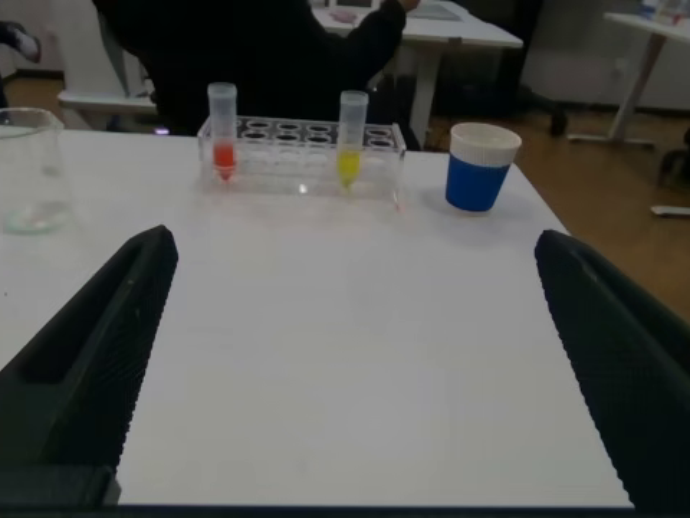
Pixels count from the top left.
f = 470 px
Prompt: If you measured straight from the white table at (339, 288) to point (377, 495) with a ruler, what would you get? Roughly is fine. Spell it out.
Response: Twenty centimetres.

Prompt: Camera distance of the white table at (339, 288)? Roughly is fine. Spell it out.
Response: Forty-four centimetres.

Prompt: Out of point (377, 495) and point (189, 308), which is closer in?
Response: Point (377, 495).

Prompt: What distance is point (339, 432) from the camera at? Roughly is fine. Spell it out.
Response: Thirty-one centimetres.

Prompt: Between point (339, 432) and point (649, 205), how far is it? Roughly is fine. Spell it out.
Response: Two hundred forty-eight centimetres.

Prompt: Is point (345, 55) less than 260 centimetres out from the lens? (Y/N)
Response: Y.

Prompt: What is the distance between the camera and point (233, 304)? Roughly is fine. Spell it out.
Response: Forty centimetres.

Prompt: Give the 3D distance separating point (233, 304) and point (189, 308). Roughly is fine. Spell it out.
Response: Four centimetres.

